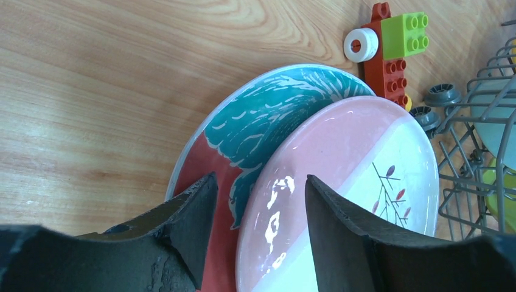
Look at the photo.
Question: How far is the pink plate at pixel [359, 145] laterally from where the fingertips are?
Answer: right 70 millimetres

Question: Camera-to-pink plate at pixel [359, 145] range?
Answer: 188 millimetres

